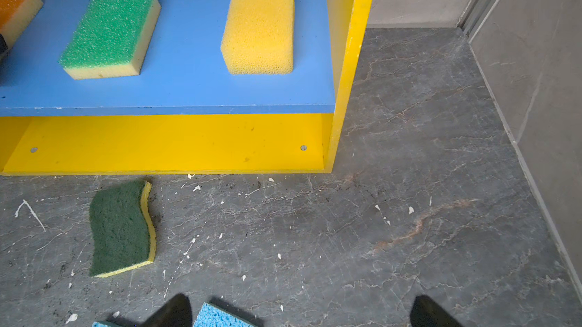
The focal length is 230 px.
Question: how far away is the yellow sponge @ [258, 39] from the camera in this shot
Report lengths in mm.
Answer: roughly 235 millimetres

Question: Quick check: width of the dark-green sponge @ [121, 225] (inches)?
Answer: roughly 3.1 inches

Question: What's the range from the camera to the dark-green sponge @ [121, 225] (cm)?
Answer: roughly 30.3 centimetres

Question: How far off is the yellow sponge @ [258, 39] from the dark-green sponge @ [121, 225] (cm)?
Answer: roughly 27.8 centimetres

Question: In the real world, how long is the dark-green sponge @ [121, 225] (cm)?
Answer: roughly 11.0 centimetres

